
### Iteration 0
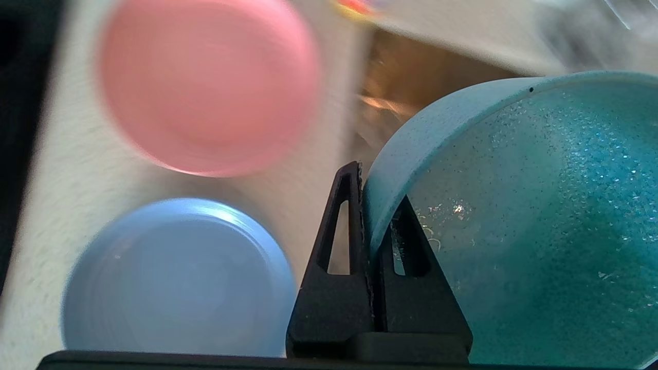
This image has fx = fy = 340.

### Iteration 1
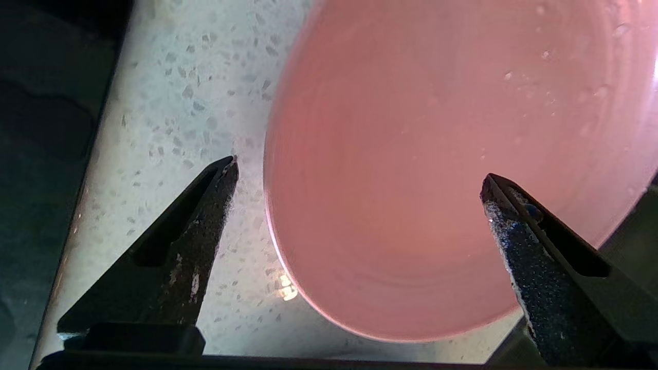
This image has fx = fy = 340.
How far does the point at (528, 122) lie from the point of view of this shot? 7 inches
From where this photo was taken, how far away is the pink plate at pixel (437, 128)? 6 inches
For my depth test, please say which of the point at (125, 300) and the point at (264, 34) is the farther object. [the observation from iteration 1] The point at (264, 34)
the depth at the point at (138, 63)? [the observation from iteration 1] 4 inches
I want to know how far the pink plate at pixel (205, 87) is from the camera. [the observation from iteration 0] 14 inches
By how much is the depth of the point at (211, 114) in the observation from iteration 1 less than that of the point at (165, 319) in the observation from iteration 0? 8 inches
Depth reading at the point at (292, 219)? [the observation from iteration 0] 14 inches
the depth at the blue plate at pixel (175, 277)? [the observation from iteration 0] 13 inches
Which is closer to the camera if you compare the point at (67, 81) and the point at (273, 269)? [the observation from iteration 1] The point at (67, 81)
